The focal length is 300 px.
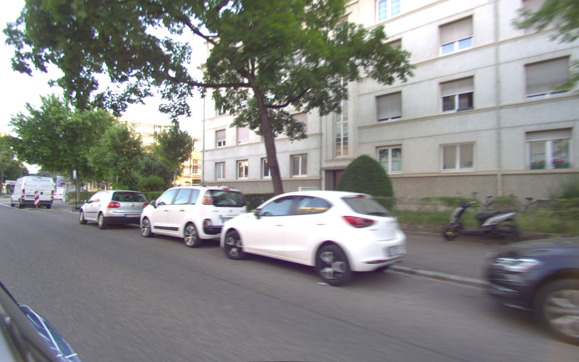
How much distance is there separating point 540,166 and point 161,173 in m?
47.1

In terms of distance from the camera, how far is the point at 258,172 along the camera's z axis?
24871mm

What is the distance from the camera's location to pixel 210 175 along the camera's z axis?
29270 mm

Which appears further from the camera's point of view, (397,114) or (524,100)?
(397,114)

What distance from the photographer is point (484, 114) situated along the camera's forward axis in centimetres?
1453

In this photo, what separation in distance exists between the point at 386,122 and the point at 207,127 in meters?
18.5

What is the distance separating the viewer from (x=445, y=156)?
1581 cm

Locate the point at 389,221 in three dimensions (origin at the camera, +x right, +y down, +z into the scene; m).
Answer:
(1.64, 0.64, 4.73)

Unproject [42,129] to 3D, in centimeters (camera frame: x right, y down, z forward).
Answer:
(-2303, -464, 2861)

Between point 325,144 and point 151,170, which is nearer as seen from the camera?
point 325,144

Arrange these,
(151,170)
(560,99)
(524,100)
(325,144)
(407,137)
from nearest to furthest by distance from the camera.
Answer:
(560,99) < (524,100) < (407,137) < (325,144) < (151,170)

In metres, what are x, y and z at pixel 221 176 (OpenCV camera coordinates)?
(-5.98, -0.31, 28.47)

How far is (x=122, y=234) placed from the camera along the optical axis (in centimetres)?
1021

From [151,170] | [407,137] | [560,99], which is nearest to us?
[560,99]

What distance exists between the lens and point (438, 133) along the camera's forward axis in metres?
15.9

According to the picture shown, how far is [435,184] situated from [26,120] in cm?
3429

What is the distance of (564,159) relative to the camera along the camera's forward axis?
1264 centimetres

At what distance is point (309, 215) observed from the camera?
510 cm

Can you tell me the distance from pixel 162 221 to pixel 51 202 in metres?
21.9

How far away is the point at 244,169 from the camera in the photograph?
2639 centimetres

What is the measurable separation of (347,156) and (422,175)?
511cm

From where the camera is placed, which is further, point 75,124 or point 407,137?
point 75,124

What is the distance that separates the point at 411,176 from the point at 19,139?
34.1 metres
